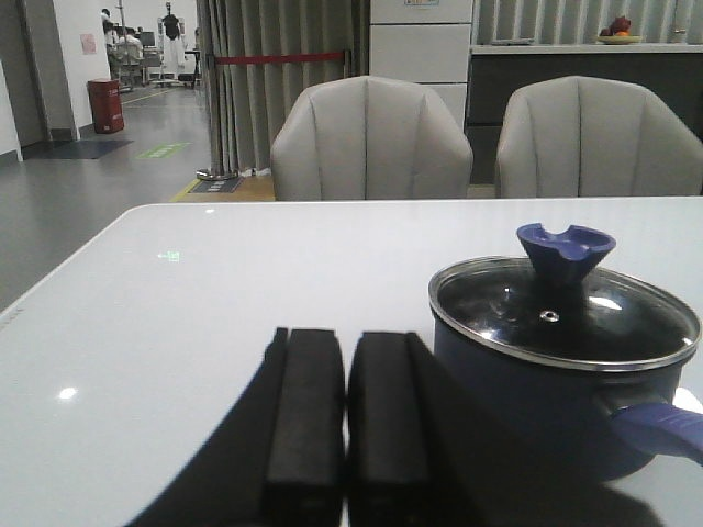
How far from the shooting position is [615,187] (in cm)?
125.5

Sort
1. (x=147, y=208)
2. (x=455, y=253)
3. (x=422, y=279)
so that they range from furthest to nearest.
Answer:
(x=147, y=208), (x=455, y=253), (x=422, y=279)

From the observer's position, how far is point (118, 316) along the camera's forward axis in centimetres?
54.8

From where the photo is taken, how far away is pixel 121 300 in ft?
1.907

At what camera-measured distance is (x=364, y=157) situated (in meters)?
1.265

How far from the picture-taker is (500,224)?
800 mm

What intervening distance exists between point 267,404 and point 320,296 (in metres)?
0.501

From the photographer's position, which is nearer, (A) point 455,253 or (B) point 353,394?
(B) point 353,394

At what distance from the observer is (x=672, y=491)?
1.098 feet

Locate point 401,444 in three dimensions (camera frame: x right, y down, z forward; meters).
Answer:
(0.008, 0.032, 0.087)

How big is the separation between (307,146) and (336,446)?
113.6 centimetres

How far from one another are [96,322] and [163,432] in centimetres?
19.7

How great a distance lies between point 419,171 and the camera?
123.7 cm

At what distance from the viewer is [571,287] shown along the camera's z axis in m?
0.357

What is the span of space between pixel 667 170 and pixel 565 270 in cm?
103.3

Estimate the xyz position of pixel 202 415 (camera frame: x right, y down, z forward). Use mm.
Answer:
(-112, 130, 407)

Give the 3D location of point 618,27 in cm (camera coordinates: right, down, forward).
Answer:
(131.9, -105.6, 270.4)

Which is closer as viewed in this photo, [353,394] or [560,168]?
[353,394]

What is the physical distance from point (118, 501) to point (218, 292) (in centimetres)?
28.4

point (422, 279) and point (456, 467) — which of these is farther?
point (422, 279)

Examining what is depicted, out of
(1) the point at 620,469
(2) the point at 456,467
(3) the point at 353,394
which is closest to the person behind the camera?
(2) the point at 456,467

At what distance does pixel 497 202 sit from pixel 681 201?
0.296m

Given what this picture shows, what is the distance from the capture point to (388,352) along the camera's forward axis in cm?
11.1
